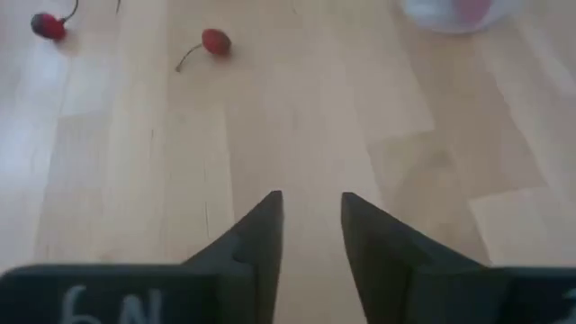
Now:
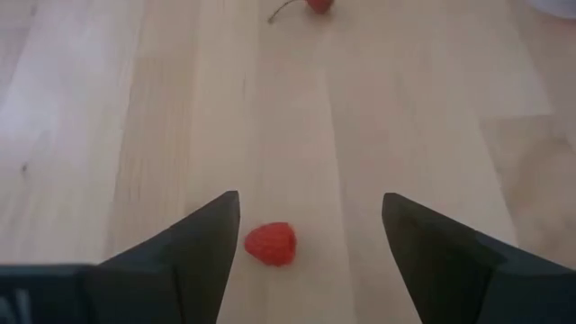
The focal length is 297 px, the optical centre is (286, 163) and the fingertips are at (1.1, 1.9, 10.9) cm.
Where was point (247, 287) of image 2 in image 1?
out of view
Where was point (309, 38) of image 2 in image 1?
[212, 80]
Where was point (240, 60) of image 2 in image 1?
[150, 110]
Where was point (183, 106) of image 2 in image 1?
[97, 162]
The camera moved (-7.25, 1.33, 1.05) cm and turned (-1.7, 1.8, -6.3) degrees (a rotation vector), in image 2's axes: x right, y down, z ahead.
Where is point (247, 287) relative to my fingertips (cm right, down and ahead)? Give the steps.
Match in image 1: out of view, so can't triangulate
Depth by eye ≈ 15.8 cm
Right of the camera = (x - centre x) × depth / focal length = (247 - 286) × 15.8 / 297 = -2.1 cm
Down from the camera = (y - centre y) × depth / focal length = (287 - 163) × 15.8 / 297 = 6.6 cm
Offset = (right, down, depth) - fingertips = (-2.1, 6.6, 15.8) - (1.1, 1.9, 10.9) = (-3.2, 4.7, 4.9) cm
If I closed now, would that point be between the fingertips? no
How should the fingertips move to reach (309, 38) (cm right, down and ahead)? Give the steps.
Match in image 1: (212, 80)
Lens distortion: small
With the camera's turn undone = (212, 80) rotated by (1.7, -1.8, 6.3) degrees = (212, 61)
Parallax in x = 212 - 309 = -97 px
Pixels from centre = 212 - 286 = -74 px
Depth = (focal length × move right - pixels from centre × move ahead) / parallax = (297 × (-7.25) - (-74) × 1.05) / (-97) = (-2153.25 - (-77.7)) / (-97) = -2075.55 / (-97) = 21.4 cm
Right of the camera = (x - centre x) × depth / focal length = (309 - 286) × 21.4 / 297 = 1.7 cm
Down from the camera = (y - centre y) × depth / focal length = (38 - 163) × 21.4 / 297 = -9.0 cm
Offset = (right, down, depth) - fingertips = (1.7, -9.0, 21.4) - (1.1, 1.9, 10.9) = (0.6, -10.9, 10.5) cm
If I closed now, would that point be between the fingertips? no
